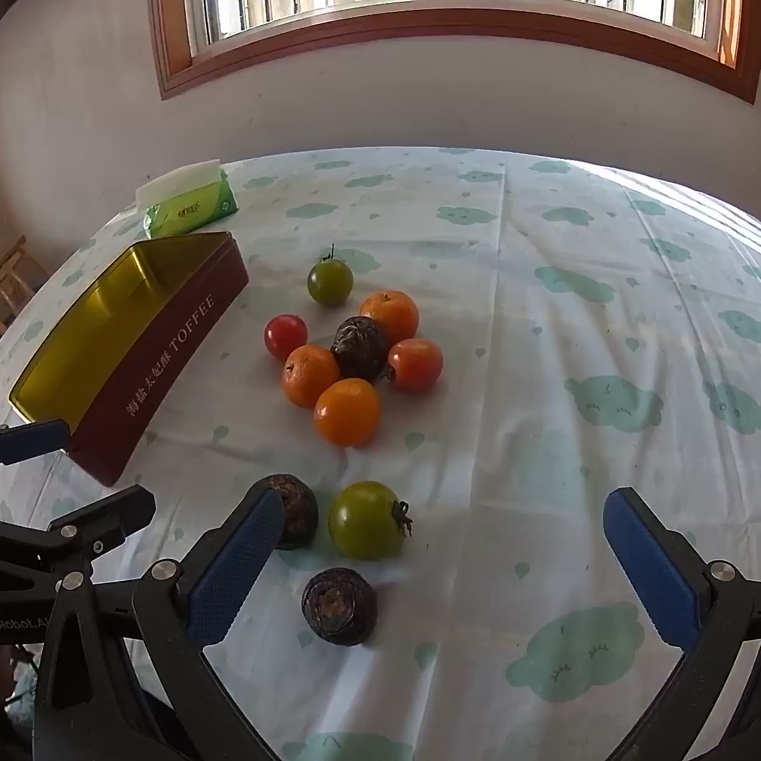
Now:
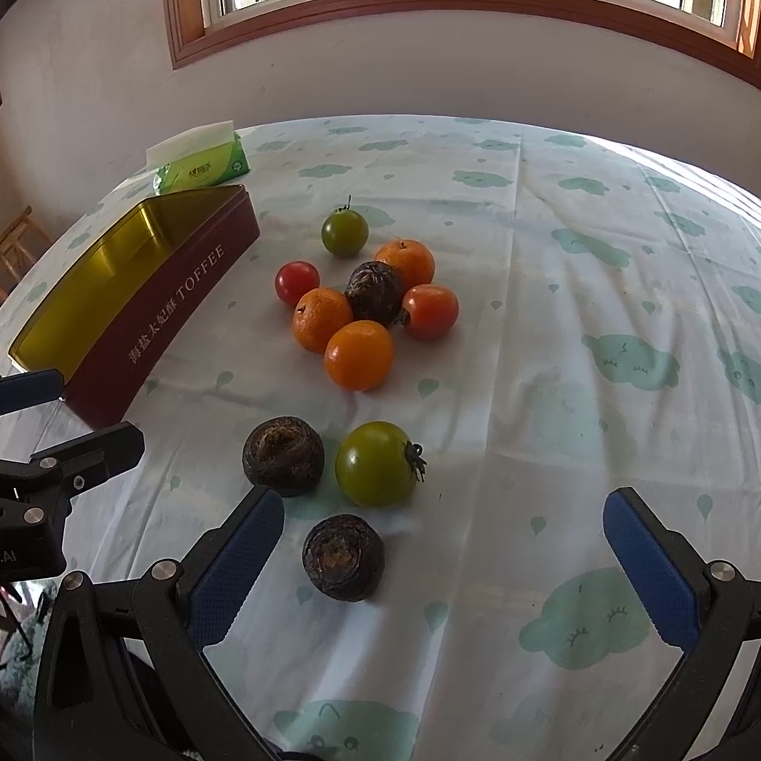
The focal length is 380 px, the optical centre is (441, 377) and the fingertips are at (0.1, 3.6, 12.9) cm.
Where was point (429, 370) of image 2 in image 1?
[415, 423]
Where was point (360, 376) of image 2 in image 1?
[349, 433]
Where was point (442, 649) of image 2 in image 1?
[432, 686]
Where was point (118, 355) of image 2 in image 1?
[118, 407]
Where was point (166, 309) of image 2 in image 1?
[161, 361]
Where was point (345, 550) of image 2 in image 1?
[340, 601]
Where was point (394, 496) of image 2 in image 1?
[384, 550]
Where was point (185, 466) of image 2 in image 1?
[188, 519]
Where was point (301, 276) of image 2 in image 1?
[289, 330]
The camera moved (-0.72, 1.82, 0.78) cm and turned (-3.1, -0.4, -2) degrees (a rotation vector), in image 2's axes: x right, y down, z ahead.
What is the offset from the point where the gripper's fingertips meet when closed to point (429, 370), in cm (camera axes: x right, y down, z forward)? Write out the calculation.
Match in image 1: (415, 423)
Lens distortion: small
Without the rotation = (415, 423) rotated by (3.1, 0.4, 2) degrees = (417, 401)
Parallax in y = 401 - 370 = 31 px
Pixels from centre = 401 - 377 = 24 px
Depth = (focal length * move down - pixels from centre * move ahead) / parallax = (380 * 1.82 - 24 * 0.78) / 31 = (691.6 - 18.72) / 31 = 672.88 / 31 = 21.7 cm
Right of the camera = (x - centre x) * depth / focal length = (429 - 441) * 21.7 / 380 = -0.7 cm
Down from the camera = (y - centre y) * depth / focal length = (370 - 377) * 21.7 / 380 = -0.4 cm
Offset = (right, down, depth) - fingertips = (-0.7, -0.4, 21.7) - (0.1, 3.6, 12.9) = (-0.8, -4.0, 8.8) cm
Between the fingers? no
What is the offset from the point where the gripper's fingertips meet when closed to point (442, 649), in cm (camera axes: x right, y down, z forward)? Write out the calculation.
Match in image 1: (432, 686)
Lens distortion: too large to triangulate
Depth by eye ~ 12.7 cm
Right of the camera ~ 0.0 cm
Down from the camera ~ 11.2 cm
Offset = (right, down, depth) - fingertips = (0.0, 11.2, 12.7) - (0.1, 3.6, 12.9) = (-0.1, 7.6, -0.2) cm
Between the fingers? no
